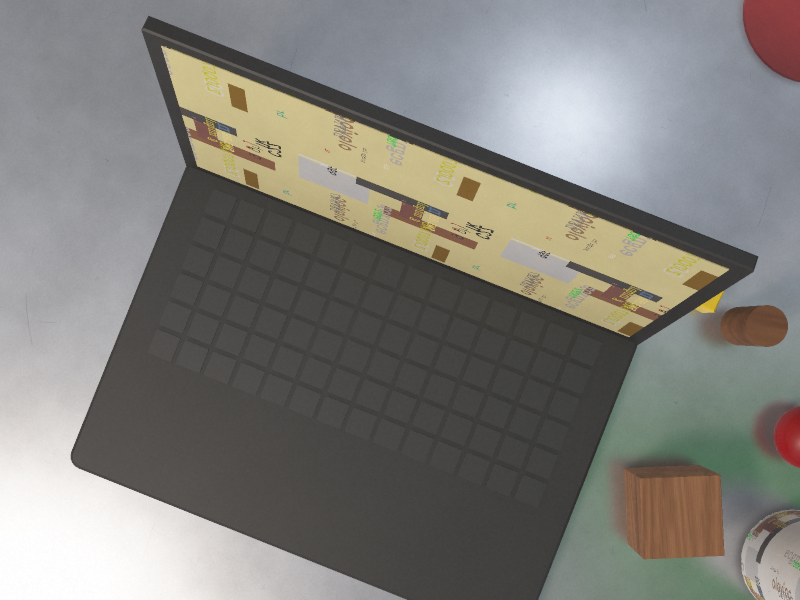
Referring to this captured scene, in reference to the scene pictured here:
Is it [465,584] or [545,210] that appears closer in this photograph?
[545,210]

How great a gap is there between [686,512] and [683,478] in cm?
2.0

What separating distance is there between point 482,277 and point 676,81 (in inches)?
7.14

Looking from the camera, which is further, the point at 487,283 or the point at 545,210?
the point at 487,283

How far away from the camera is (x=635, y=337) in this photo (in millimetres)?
683

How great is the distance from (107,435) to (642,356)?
1.123ft

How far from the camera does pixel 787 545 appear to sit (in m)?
0.638

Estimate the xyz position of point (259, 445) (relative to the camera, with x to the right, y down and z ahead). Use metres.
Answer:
(-0.088, 0.091, 0.693)

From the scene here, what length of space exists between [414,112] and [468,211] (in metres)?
0.152

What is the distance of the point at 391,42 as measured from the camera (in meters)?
0.711

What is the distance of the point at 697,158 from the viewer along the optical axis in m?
0.709

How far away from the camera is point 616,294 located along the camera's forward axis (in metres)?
0.617

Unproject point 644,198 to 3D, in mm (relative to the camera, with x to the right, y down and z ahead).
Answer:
(157, -65, 708)

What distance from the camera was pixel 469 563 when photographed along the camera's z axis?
2.266ft

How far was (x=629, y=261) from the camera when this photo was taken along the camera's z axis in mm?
560

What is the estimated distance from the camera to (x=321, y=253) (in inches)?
27.35
